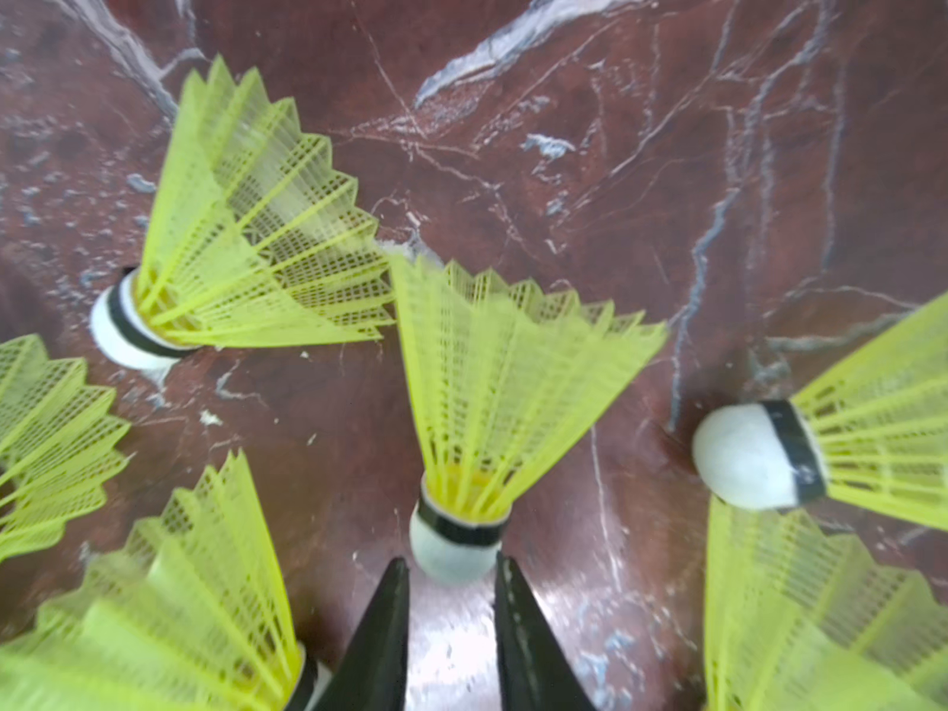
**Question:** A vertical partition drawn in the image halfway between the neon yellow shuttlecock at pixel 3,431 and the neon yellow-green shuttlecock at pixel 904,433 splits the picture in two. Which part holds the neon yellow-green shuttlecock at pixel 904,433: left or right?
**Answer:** right

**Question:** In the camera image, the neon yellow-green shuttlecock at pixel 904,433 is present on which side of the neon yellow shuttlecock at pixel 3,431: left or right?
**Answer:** right

